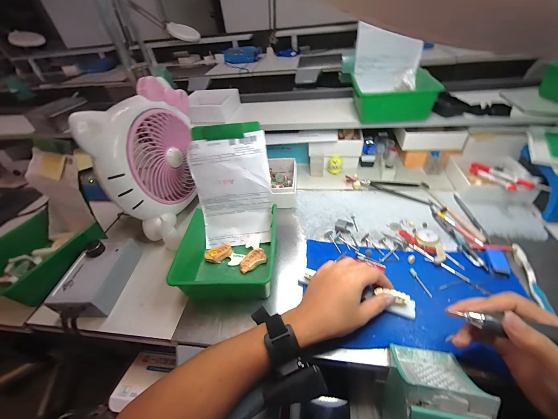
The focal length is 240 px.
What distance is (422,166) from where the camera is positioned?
60.0cm

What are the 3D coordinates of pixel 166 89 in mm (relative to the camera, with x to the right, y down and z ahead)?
(-223, -238, 483)

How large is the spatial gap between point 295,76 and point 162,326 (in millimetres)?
1502

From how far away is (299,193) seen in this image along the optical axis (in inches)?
22.83

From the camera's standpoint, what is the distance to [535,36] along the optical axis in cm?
13.2

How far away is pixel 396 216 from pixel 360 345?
0.269m

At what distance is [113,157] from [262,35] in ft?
6.047

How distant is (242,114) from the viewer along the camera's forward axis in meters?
0.651

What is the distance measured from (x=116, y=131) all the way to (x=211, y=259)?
0.270 m

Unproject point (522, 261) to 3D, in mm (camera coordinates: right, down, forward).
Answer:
(380, 81, 381)

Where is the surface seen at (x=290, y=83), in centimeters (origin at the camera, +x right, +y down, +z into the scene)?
(6.7, -76.6, 148.0)

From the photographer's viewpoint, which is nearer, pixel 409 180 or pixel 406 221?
pixel 406 221

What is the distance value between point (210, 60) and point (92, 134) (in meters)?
1.926

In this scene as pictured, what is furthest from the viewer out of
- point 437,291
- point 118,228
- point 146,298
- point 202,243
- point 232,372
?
point 118,228

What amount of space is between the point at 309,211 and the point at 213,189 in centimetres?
20.7

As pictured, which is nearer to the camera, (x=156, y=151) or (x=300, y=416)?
(x=300, y=416)

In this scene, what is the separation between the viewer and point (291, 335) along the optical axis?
287 millimetres

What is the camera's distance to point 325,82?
1.416 meters

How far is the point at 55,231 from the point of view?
0.520m

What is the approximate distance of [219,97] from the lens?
2.324 ft

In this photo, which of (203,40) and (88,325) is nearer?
(88,325)

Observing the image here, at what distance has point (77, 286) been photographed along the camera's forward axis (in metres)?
0.387

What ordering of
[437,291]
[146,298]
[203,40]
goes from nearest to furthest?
[437,291] → [146,298] → [203,40]
